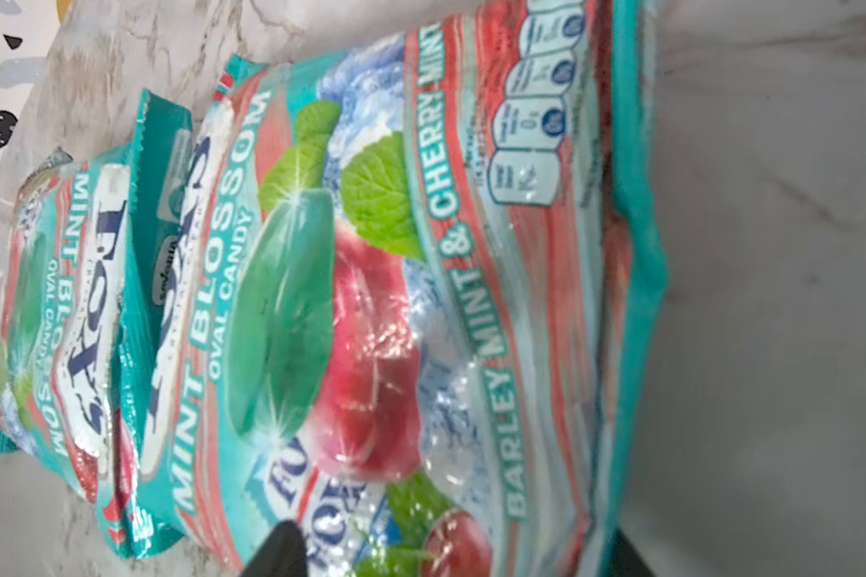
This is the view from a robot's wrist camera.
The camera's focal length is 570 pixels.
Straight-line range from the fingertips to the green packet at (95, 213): 7 in.
